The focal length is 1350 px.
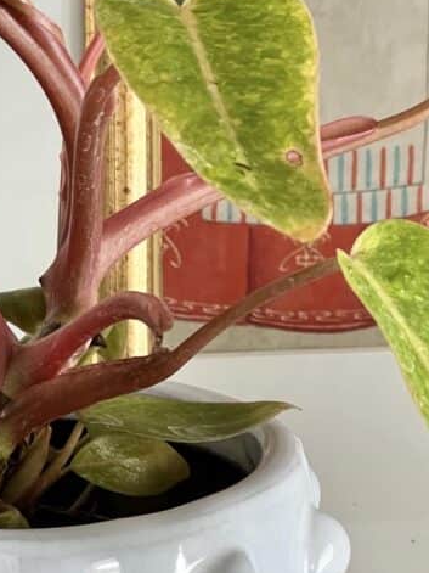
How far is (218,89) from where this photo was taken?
34 cm

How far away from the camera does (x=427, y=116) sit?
52cm

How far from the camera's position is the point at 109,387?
0.45 meters

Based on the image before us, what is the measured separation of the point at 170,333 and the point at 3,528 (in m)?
0.35

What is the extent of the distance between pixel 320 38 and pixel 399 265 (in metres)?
0.37

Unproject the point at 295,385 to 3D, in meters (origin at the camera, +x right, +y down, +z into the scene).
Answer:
(0.05, 0.06, 0.80)

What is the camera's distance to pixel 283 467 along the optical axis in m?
0.49

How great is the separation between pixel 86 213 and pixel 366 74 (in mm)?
349

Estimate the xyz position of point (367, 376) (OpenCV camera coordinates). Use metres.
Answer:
(0.09, 0.05, 0.81)

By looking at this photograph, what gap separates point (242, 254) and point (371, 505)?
176mm

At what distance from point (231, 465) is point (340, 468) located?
0.90ft

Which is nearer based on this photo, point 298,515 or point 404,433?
point 298,515

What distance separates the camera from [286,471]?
484mm

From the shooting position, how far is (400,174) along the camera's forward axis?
0.80 meters

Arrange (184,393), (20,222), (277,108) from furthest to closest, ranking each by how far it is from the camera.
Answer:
1. (20,222)
2. (184,393)
3. (277,108)

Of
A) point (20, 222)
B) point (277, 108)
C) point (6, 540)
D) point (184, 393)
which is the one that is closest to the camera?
point (277, 108)

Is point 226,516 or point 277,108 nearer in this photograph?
point 277,108

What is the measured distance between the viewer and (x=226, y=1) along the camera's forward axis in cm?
39

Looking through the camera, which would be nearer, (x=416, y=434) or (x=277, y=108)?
(x=277, y=108)

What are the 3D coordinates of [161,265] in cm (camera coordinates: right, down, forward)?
(-3, -1, 78)

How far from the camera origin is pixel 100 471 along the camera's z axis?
1.62ft

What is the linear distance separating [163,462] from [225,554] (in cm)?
8

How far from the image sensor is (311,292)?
801 millimetres
